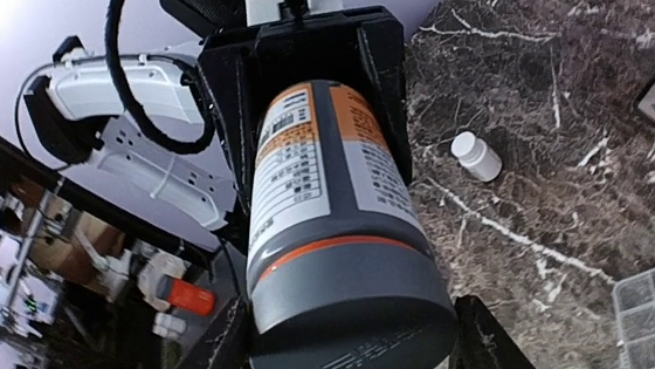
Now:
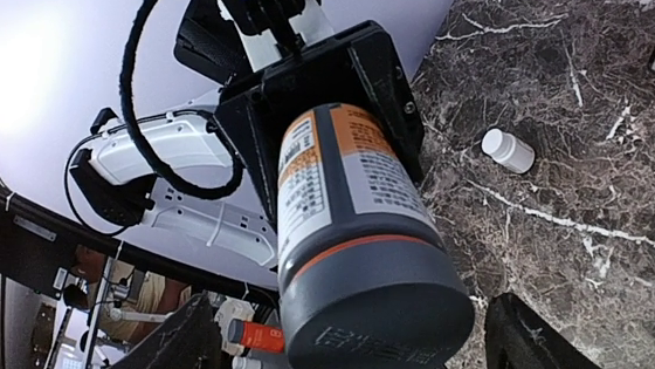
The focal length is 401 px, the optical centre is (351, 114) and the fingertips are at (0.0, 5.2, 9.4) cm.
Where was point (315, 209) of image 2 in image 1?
[310, 193]
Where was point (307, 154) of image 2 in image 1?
[301, 128]
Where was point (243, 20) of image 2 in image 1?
out of view
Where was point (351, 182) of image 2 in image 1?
[353, 172]
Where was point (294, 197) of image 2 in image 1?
[282, 173]
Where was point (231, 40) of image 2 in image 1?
out of view
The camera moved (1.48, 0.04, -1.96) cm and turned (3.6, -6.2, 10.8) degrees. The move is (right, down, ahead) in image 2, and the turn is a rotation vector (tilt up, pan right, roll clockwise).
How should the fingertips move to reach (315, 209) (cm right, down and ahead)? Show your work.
Same point in image 1: (310, 193)
Lens distortion: small
With the camera's turn undone = (310, 193) rotated by (-3.6, 6.2, -10.8) degrees = (371, 221)
Shift in x = 371 - 315 = 56 px
Pixels from centre = 371 - 351 = 20 px
Depth = (focal length * move right - pixels from centre * move ahead) / shift = (401 * 1.48 - 20 * (-1.96)) / 56 = (593.48 - (-39.2)) / 56 = 632.68 / 56 = 11.3 cm
Right of the camera = (x - centre x) * depth / focal length = (315 - 351) * 11.3 / 401 = -1.0 cm
Down from the camera = (y - centre y) * depth / focal length = (209 - 114) * 11.3 / 401 = 2.7 cm
Offset = (right, down, depth) - fingertips = (-1.0, 2.7, 11.3) - (0.0, 5.2, 9.4) = (-1.0, -2.5, 1.9) cm
Between the fingers? no
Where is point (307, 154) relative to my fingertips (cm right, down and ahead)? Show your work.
Same point in image 1: (301, 128)
Lens distortion: small
With the camera's turn undone = (301, 128) rotated by (-3.6, 6.2, -10.8) degrees = (350, 158)
Shift in x = 350 - 307 = 43 px
Pixels from centre = 350 - 351 = -1 px
Depth = (focal length * move right - pixels from centre * move ahead) / shift = (401 * 1.48 - (-1) * (-1.96)) / 43 = (593.48 - 1.96) / 43 = 591.52 / 43 = 13.8 cm
Right of the camera = (x - centre x) * depth / focal length = (307 - 351) * 13.8 / 401 = -1.5 cm
Down from the camera = (y - centre y) * depth / focal length = (154 - 114) * 13.8 / 401 = 1.4 cm
Offset = (right, down, depth) - fingertips = (-1.5, 1.4, 13.8) - (0.0, 5.2, 9.4) = (-1.5, -3.8, 4.4) cm
Between the fingers? no
